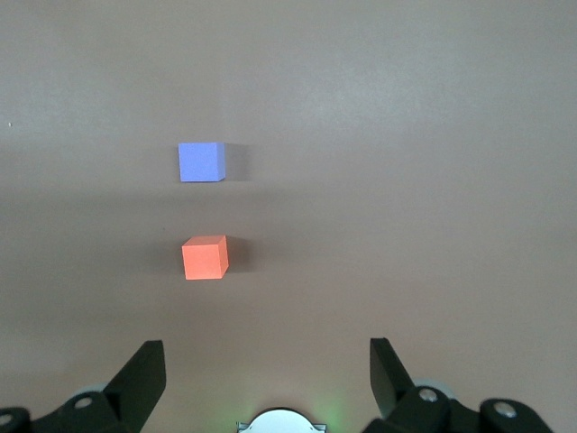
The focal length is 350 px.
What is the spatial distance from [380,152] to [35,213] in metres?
0.63

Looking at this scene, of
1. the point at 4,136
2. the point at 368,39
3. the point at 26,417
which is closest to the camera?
the point at 26,417

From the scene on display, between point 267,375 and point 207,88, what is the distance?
0.56 meters

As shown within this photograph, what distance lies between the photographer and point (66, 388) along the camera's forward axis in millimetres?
718

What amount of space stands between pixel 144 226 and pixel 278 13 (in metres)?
0.43

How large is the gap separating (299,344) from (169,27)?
0.61m

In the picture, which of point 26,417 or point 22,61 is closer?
point 26,417

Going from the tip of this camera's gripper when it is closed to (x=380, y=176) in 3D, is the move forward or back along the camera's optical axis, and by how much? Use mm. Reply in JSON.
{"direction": "forward", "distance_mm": 441}

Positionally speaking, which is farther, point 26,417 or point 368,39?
point 368,39

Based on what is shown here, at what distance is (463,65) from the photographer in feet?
1.84

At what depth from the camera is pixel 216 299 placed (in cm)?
66.7

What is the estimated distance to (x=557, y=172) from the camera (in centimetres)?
59.3

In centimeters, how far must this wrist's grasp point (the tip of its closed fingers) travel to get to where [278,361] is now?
57.6

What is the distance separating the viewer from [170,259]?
0.65 metres

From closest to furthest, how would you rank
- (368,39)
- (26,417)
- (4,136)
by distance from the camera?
1. (26,417)
2. (368,39)
3. (4,136)

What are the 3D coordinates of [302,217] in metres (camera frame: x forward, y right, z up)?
(0.626, 0.021, 0.000)

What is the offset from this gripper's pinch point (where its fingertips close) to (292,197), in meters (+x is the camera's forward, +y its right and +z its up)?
(0.454, 0.014, 0.097)

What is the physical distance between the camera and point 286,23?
554mm

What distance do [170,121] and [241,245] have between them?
0.816ft

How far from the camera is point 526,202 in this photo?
606 millimetres

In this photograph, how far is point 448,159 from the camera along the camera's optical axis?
59.4cm

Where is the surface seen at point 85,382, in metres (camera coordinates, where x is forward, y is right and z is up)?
(0.714, -0.425, -0.341)

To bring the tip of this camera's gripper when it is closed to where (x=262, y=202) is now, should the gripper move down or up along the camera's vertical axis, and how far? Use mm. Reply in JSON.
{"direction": "up", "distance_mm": 87}

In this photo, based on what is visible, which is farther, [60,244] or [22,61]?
[60,244]

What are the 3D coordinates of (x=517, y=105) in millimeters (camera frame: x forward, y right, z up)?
(571, 375, 185)

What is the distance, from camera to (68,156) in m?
0.61

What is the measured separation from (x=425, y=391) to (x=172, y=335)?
668mm
